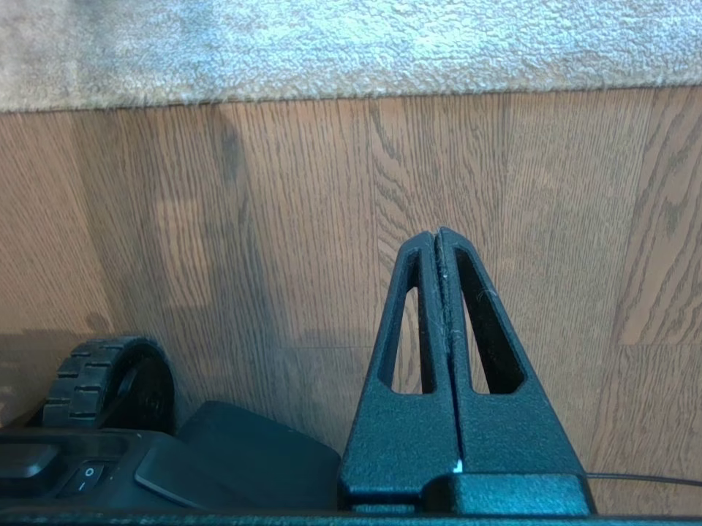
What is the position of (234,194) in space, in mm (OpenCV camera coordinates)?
(-115, -68, 485)

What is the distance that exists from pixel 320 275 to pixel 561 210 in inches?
10.02

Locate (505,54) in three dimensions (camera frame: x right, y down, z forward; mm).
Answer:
(131, -177, 386)

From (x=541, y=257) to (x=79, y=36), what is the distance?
47.0 centimetres

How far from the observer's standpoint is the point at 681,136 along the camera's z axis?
1.295ft

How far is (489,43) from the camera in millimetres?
385

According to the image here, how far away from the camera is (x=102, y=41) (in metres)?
0.433

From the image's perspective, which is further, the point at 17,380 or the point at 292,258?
the point at 17,380

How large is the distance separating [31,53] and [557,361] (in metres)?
0.596

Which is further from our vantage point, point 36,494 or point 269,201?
point 269,201

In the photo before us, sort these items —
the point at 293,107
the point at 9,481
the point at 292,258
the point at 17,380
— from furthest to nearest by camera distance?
the point at 17,380 > the point at 292,258 > the point at 293,107 > the point at 9,481

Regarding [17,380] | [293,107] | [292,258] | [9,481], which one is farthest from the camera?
[17,380]

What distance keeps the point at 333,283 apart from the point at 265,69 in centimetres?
21.8

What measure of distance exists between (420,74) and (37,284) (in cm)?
47.9

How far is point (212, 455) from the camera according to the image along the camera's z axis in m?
0.495

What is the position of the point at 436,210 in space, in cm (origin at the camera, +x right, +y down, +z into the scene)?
(8.5, -5.2, 45.7)

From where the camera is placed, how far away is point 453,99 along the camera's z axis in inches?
16.31

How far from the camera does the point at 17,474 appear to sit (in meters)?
0.363

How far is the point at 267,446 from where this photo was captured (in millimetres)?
536

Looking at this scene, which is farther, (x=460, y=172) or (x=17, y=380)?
(x=17, y=380)

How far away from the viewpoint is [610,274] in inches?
17.92

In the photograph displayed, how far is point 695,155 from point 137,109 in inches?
20.49

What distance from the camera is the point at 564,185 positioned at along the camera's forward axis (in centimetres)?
42.7
